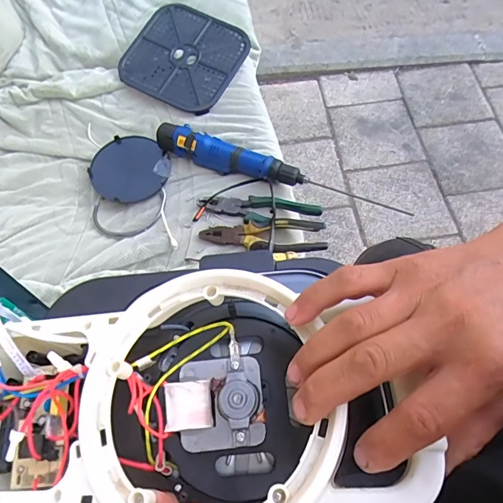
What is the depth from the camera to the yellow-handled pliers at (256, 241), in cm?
61.9
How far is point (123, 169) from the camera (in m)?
0.729
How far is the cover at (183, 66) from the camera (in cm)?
79.2
